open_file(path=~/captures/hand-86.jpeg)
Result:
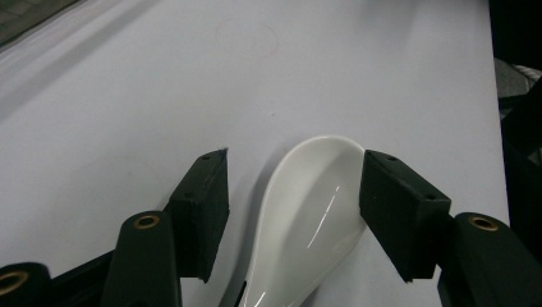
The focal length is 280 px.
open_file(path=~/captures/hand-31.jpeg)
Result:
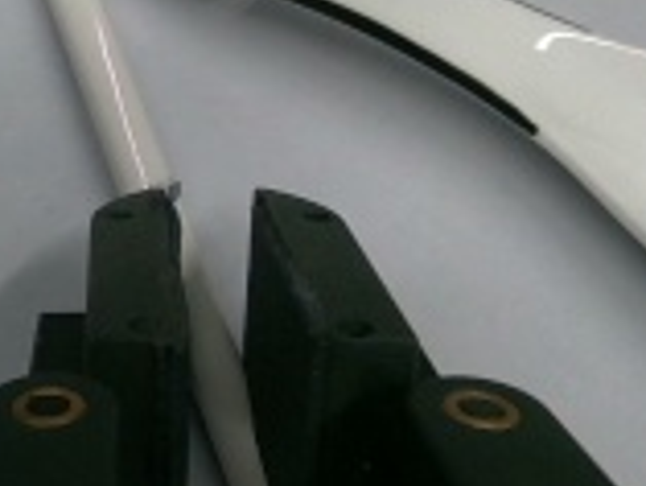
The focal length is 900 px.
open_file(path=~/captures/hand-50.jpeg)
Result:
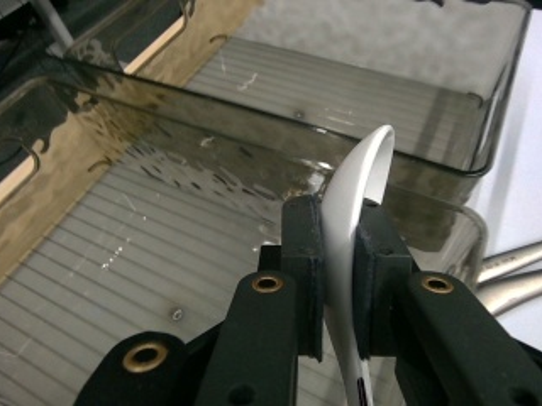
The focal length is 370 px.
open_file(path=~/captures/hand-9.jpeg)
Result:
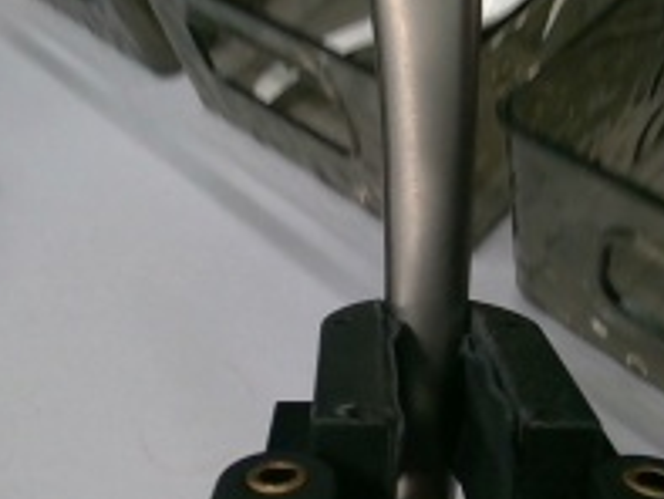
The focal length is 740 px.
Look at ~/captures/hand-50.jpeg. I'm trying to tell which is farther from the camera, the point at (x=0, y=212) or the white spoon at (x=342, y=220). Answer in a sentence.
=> Between the point at (x=0, y=212) and the white spoon at (x=342, y=220), the more distant from the lens is the point at (x=0, y=212).
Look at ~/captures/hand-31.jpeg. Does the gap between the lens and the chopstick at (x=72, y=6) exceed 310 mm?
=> no
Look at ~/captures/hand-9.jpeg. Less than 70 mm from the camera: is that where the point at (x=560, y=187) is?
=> no
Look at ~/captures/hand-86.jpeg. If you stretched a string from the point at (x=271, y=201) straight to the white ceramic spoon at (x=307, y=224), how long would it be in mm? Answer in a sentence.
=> From the point at (x=271, y=201) to the white ceramic spoon at (x=307, y=224) it is 15 mm.
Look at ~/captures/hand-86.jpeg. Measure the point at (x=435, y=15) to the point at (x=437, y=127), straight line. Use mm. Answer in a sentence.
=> The distance of the point at (x=435, y=15) from the point at (x=437, y=127) is about 125 mm.
